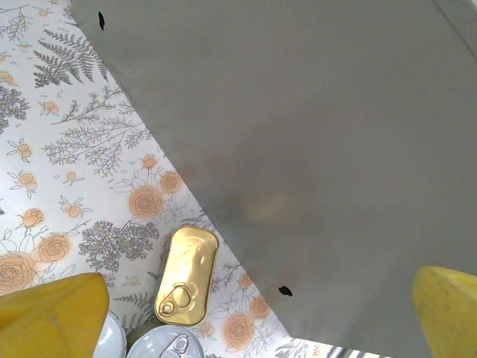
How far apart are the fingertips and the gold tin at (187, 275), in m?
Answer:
0.253 meters
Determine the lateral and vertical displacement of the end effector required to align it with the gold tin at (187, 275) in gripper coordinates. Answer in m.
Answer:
left: 0.073 meters / down: 0.168 meters
